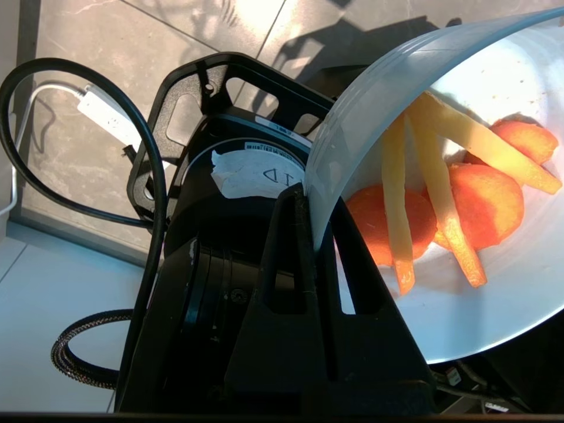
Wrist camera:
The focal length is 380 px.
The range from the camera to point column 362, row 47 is 687 mm.
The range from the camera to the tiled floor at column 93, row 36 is 702 mm.
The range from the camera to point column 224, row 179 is 196 mm.
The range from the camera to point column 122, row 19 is 679 mm.
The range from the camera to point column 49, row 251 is 968 mm.
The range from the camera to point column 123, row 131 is 797 mm.
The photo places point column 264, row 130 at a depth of 234 mm.
